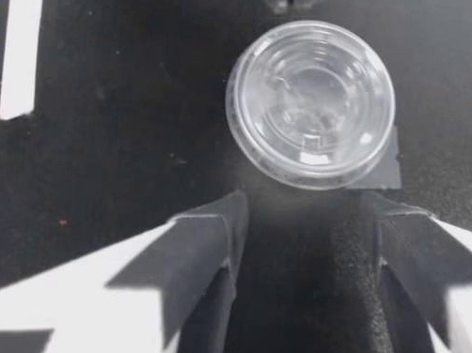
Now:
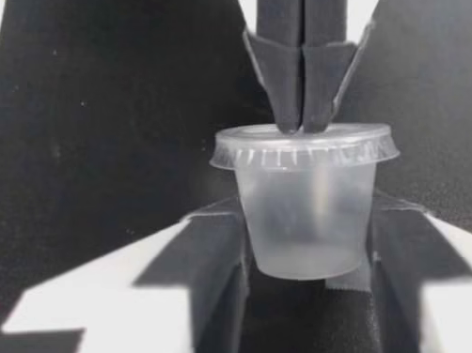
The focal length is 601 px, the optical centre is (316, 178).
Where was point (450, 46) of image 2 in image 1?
out of view
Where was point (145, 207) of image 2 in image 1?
[183, 137]
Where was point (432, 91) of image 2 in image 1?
[420, 18]
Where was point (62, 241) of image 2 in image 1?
[118, 170]
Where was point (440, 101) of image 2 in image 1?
[427, 26]
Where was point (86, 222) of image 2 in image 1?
[136, 152]
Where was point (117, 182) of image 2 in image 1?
[157, 118]
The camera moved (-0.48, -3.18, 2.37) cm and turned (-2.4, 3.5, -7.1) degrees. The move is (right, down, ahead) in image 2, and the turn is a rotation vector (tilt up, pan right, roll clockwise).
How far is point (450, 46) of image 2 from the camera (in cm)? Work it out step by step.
Match in image 1: out of view, so can't triangulate
Depth by eye ≈ 17.8 cm
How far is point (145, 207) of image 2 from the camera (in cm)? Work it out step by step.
Match in image 1: (183, 137)
Lens distortion: small
Without the rotation = (183, 137) rotated by (2.4, -3.5, 7.1) degrees = (151, 92)
Parallax in y = 92 - 207 = -115 px
Pixels from centre = 92 - 178 = -86 px
Depth = (focal length * move down - pixels from centre * move ahead) / parallax = (601 * (-3.18) - (-86) * 2.37) / (-115) = (-1911.18 - (-203.82)) / (-115) = -1707.36 / (-115) = 14.8 cm
